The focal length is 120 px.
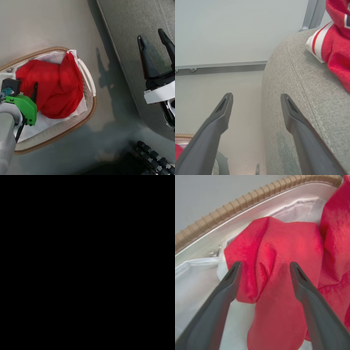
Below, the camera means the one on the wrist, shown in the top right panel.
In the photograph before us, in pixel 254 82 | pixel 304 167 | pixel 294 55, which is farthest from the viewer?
pixel 254 82

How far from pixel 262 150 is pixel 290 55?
33.1cm

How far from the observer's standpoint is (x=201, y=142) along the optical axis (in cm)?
6.2

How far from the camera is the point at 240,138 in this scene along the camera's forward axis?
42.4 centimetres

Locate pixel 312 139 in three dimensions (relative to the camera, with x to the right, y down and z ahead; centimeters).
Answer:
(2.7, 2.7, 6.6)

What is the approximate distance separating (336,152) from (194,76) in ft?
2.27

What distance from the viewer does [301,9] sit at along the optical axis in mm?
452

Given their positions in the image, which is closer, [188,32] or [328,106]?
[328,106]

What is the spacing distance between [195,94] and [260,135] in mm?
362

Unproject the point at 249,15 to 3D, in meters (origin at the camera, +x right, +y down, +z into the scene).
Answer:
(-0.048, -0.270, 0.444)

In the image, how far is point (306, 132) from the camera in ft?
0.23

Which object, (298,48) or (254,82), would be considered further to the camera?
(254,82)

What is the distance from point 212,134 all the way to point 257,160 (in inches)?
14.81

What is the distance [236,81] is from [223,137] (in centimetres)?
27.5

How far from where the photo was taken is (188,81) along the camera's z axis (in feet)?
1.97

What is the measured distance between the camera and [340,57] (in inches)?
5.33

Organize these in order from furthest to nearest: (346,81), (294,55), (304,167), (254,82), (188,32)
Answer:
(254,82) > (188,32) > (294,55) > (346,81) > (304,167)

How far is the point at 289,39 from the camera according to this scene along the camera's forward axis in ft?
0.81

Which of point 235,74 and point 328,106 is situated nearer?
point 328,106

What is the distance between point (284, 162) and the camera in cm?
14.4

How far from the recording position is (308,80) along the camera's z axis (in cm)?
16.3

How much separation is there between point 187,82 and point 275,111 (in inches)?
22.97

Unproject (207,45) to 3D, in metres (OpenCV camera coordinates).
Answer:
(-0.242, -0.184, 0.507)
